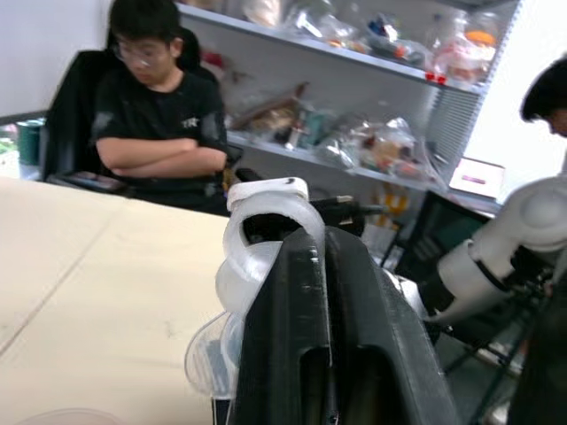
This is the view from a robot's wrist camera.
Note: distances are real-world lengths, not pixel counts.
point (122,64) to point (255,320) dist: 1172 mm
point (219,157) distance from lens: 1072 mm
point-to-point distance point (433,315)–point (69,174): 943 mm
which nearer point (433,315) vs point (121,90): point (433,315)
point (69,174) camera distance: 924 mm
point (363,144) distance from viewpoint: 1567 mm
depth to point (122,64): 1029 mm
